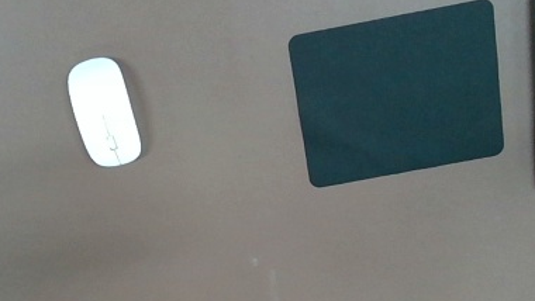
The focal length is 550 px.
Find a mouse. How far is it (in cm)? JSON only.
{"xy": [99, 96], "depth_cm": 55.7}
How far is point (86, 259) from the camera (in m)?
0.603
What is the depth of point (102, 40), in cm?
55.0
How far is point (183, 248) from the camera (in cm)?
59.8
